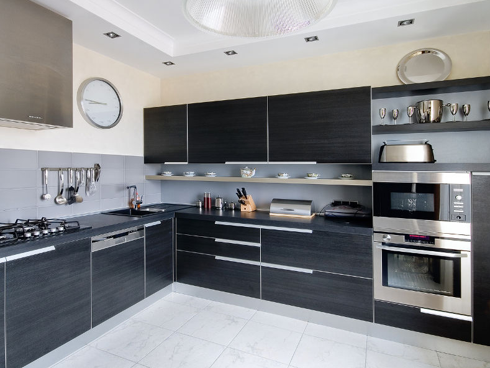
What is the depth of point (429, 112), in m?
2.580
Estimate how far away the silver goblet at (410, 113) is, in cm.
270.1
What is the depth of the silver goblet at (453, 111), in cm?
254.3
